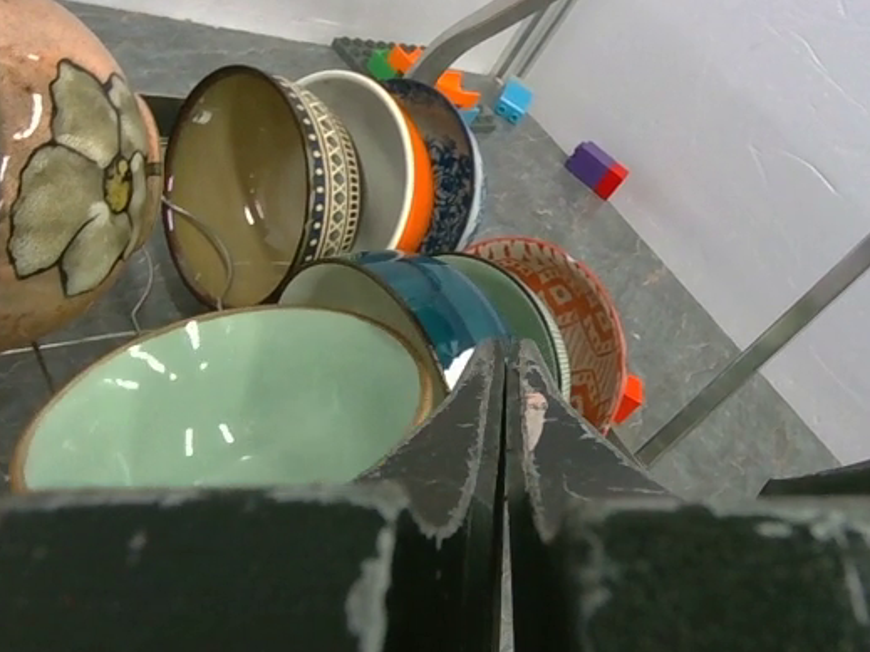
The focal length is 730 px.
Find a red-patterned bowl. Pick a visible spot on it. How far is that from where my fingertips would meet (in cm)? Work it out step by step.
Where the fingertips would meet: pixel (505, 357), depth ≈ 14.9 cm
Red-patterned bowl: pixel (555, 277), depth ≈ 33.4 cm
Forward = object depth - fingertip depth = 33.4 - 14.9 = 18.5 cm
Right of the fingertips ≈ 2.0 cm
Down from the fingertips ≈ -1.4 cm
Straight-line distance = √(forward² + right² + down²) = √(18.5² + 2.0² + (-1.4)²) = 18.7 cm
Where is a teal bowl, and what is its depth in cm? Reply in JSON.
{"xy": [260, 394], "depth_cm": 23.9}
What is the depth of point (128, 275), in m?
0.368
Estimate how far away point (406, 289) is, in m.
0.250
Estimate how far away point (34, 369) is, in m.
0.308
